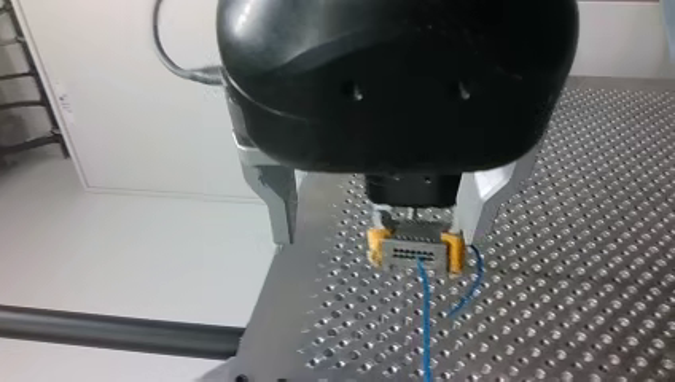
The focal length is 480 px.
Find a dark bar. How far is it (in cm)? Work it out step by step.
Pixel: (105, 331)
Edges: (119, 348), (122, 317)
Size in the image = sqrt((122 - 119)^2 + (348 - 317)^2) = 31 px
Actual size ≈ 2.8 cm
Distance = focal length * actual size / size in the image = 480 * 2.8 / 31 = 43.4 cm
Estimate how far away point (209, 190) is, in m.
1.74
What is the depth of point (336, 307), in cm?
42.3
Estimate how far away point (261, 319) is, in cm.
41.3
